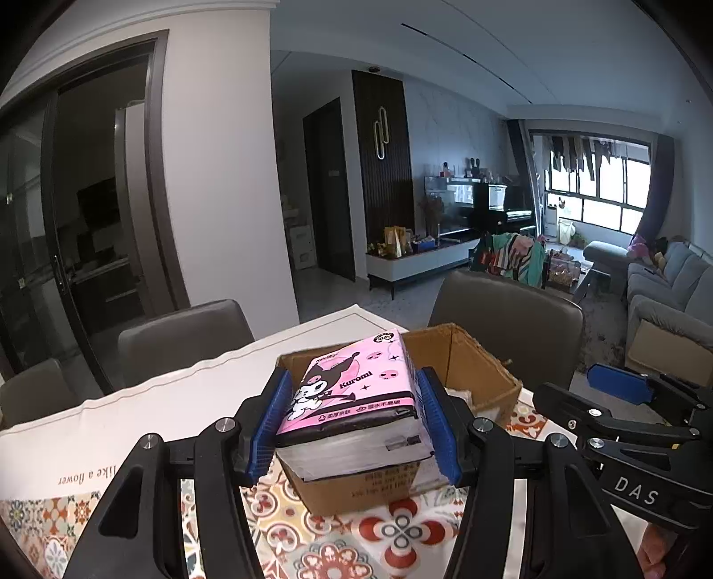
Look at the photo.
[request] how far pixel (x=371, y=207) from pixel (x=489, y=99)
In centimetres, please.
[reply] ~271 cm
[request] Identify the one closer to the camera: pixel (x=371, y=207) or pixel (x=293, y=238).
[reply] pixel (x=371, y=207)
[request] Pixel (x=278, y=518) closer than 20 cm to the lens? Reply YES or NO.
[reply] NO
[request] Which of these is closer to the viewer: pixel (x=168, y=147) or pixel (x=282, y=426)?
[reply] pixel (x=282, y=426)
